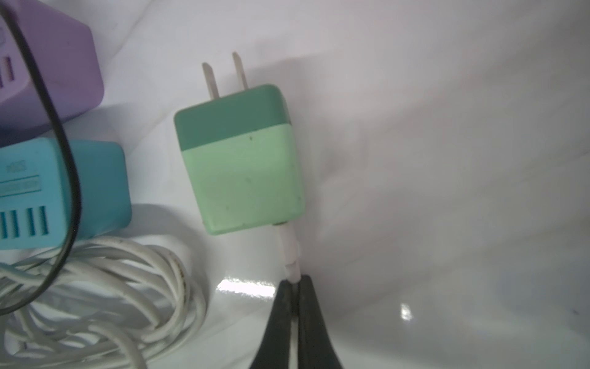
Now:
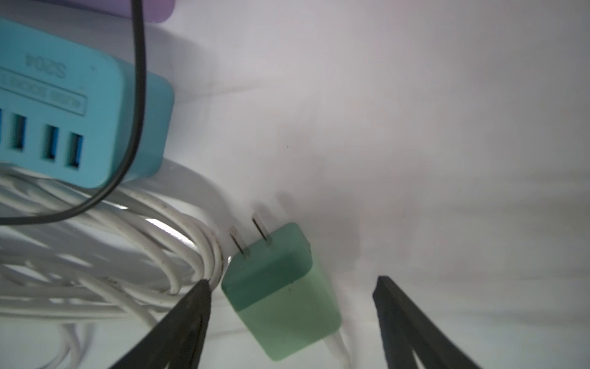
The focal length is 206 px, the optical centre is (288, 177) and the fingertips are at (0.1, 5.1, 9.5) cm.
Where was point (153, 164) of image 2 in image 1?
[121, 212]
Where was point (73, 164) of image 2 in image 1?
[46, 231]
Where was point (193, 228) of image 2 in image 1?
[148, 252]
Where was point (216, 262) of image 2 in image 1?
[178, 280]
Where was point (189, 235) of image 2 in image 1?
[145, 260]
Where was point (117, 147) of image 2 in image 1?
[68, 203]
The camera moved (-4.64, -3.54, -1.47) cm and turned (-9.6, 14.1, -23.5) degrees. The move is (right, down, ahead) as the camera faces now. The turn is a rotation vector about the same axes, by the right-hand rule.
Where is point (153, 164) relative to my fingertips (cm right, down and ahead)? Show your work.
Same point in image 1: (121, 212)
Lens distortion: small
Without the rotation = (121, 212) rotated by (9.6, -14.1, 23.5) degrees = (18, 79)
Parallax in x = 18 - 153 = -135 px
Pixels from centre = 18 - 288 = -270 px
Depth = (focal length * move right - pixels from centre * move ahead) / parallax = (206 * (-4.64) - (-270) * (-1.47)) / (-135) = (-955.84 - 396.9) / (-135) = -1352.74 / (-135) = 10.0 cm
Right of the camera = (x - centre x) * depth / focal length = (153 - 288) * 10.0 / 206 = -6.6 cm
Down from the camera = (y - centre y) * depth / focal length = (164 - 177) * 10.0 / 206 = -0.6 cm
Offset = (right, down, depth) - fingertips = (-6.6, -0.6, 10.0) - (0.1, 5.1, 9.5) = (-6.7, -5.7, 0.5) cm
Between the fingers? no
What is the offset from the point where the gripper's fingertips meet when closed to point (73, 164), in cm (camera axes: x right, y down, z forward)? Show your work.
Same point in image 1: (46, 231)
Lens distortion: small
Without the rotation = (46, 231) rotated by (9.6, -14.1, 23.5) degrees = (-129, 51)
Parallax in x = -129 - 73 = -202 px
Pixels from centre = -129 - 288 = -417 px
Depth = (focal length * move right - pixels from centre * move ahead) / parallax = (206 * (-4.64) - (-417) * (-1.47)) / (-202) = (-955.84 - 612.99) / (-202) = -1568.83 / (-202) = 7.8 cm
Right of the camera = (x - centre x) * depth / focal length = (73 - 288) * 7.8 / 206 = -8.1 cm
Down from the camera = (y - centre y) * depth / focal length = (164 - 177) * 7.8 / 206 = -0.5 cm
Offset = (right, down, depth) - fingertips = (-8.1, -0.5, 7.8) - (0.1, 5.1, 9.5) = (-8.2, -5.6, -1.7) cm
Between the fingers? no
